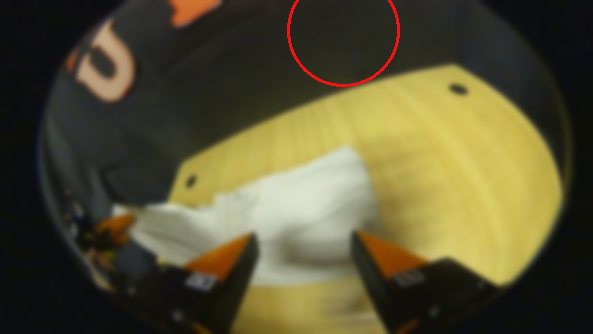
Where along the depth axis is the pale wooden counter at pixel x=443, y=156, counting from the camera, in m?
About 0.229 meters.
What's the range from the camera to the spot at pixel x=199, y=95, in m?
0.364 meters or so.
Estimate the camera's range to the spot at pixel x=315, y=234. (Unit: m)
Its depth is about 0.239 meters.
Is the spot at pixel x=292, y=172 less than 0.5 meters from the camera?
Yes
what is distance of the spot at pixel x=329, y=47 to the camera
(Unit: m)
It's 0.296 meters away.
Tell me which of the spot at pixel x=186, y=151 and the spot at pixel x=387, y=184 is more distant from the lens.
The spot at pixel x=186, y=151 sits farther back.
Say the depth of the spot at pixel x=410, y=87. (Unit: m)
Around 0.350 meters.
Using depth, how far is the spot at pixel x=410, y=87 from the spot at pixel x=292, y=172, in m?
The distance is about 0.389 meters.
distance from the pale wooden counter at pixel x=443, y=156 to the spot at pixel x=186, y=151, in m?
Close to 0.706 meters.
